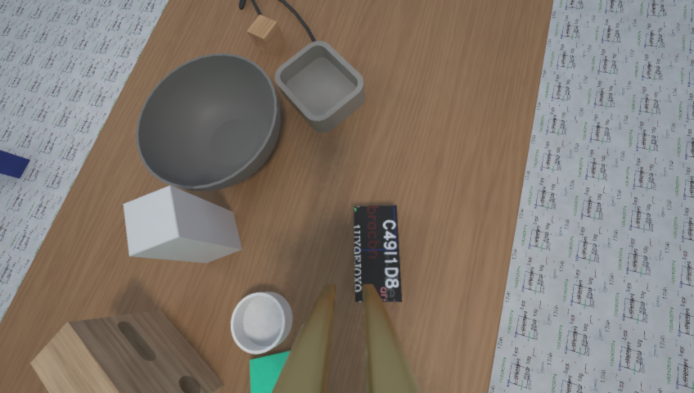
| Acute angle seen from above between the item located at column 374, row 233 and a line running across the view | 89° |
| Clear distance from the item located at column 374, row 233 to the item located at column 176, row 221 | 0.138 m |
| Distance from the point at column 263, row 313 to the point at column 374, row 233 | 0.152 m |
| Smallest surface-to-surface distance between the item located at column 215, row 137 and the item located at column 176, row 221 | 0.011 m |
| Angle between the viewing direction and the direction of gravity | 18° |
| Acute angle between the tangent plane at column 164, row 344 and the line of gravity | 0° |
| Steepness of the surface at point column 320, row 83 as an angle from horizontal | 0° |
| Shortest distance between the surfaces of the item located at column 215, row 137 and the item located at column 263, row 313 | 0.118 m |
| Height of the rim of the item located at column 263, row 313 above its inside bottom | 0.022 m |
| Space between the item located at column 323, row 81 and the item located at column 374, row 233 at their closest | 0.112 m |
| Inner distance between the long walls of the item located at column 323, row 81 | 0.070 m |
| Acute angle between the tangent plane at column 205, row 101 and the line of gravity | 41° |
